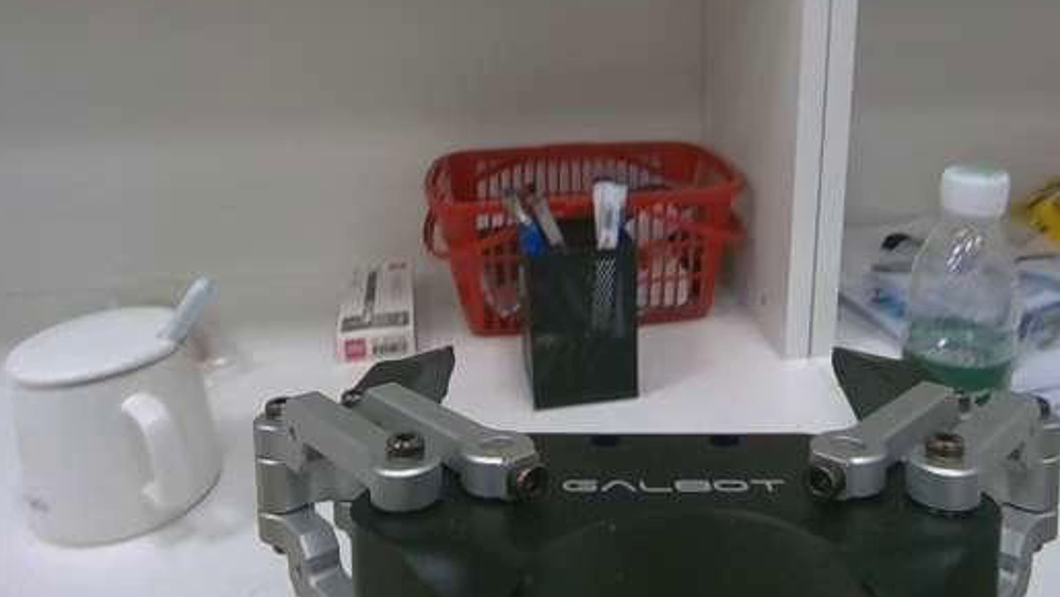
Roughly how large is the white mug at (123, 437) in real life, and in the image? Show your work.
Actual size ≈ 12.3 cm
Edges: (105, 309), (137, 535)
Size in the image = sqrt((137 - 105)^2 + (535 - 309)^2) = 228 px
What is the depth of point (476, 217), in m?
0.58
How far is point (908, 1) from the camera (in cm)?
77.8
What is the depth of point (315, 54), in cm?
70.6
